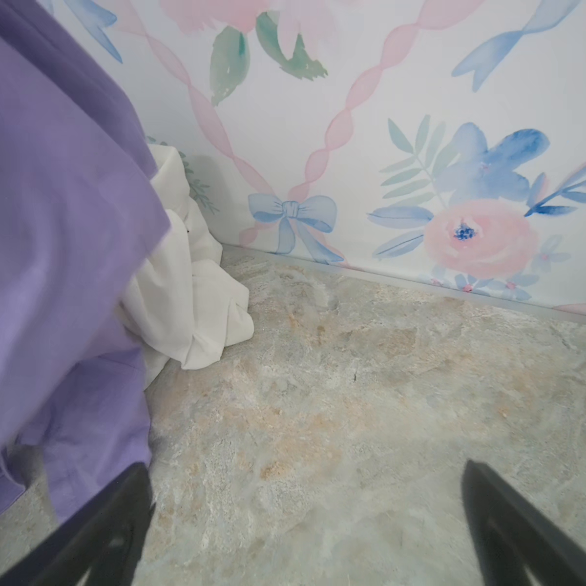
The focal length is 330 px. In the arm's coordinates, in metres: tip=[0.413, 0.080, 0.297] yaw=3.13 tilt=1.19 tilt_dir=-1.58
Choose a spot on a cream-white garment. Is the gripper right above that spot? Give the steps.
Cream-white garment: pixel (184, 303)
Where the gripper would land: (309, 565)
Gap right in the image ≈ -0.140 m
Gap up in the image ≈ 0.216 m
Image right, in the arm's axes = (cos(yaw), sin(yaw)) = (cos(3.13), sin(3.13)) = (-1.000, 0.012)
Image up, in the arm's axes = (-sin(yaw), cos(yaw)) = (-0.012, -1.000)
Move = gap right × image right + gap up × image up = -0.140 × (-1.000, 0.012) + 0.216 × (-0.012, -1.000) = (0.137, -0.218) m
Goal = tip + move = (0.413, 0.080) + (0.137, -0.218) = (0.550, -0.138) m
Length of the move = √(0.137² + (-0.218)²) = 0.257 m
Lined up (within 0.02 m)? 0.257 ≥ 0.02, so no
